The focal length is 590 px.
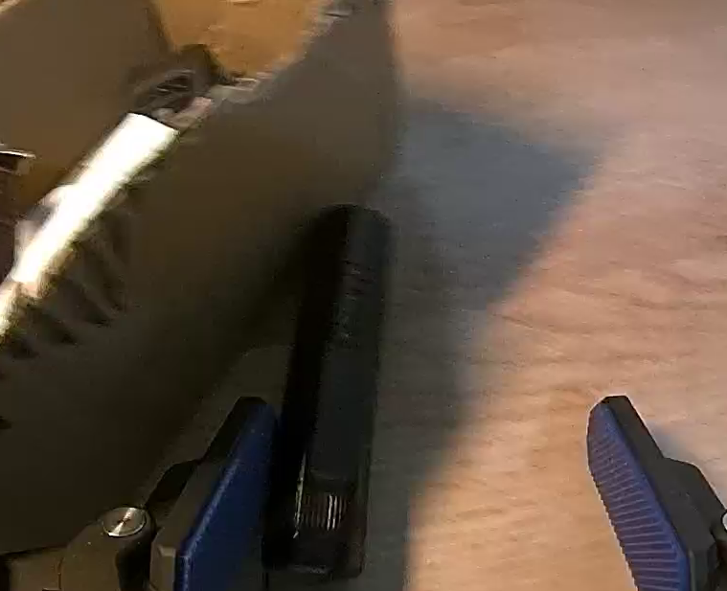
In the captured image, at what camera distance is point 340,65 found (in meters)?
0.127

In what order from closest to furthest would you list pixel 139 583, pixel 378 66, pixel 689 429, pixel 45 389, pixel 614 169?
1. pixel 139 583
2. pixel 45 389
3. pixel 689 429
4. pixel 378 66
5. pixel 614 169

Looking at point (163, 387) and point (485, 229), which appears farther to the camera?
point (485, 229)

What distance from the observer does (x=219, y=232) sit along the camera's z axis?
118 millimetres

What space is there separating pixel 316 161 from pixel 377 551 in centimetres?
8.9

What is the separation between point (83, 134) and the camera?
20.1 centimetres

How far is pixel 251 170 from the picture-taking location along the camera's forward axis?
0.117 metres

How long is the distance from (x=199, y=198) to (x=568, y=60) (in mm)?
152

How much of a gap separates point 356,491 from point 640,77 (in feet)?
0.552

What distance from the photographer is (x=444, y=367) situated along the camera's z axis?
0.139m

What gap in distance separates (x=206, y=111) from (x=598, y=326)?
0.333 ft

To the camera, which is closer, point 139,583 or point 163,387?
point 139,583

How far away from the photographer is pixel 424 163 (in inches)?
6.97

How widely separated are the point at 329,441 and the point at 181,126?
6.5 cm

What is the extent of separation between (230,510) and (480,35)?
0.634 ft

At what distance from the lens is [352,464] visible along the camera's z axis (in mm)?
114

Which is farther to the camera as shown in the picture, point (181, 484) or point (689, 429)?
point (689, 429)

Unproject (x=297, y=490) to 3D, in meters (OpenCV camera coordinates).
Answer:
(-0.013, 0.038, 0.110)

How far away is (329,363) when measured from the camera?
0.124 meters

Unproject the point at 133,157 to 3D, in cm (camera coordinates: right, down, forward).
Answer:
(-4.9, -2.8, 11.5)

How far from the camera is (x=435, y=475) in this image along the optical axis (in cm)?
12.5

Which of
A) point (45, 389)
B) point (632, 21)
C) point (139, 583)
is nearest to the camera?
point (139, 583)

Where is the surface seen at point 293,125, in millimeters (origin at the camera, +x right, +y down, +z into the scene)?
(-15, -36, 123)
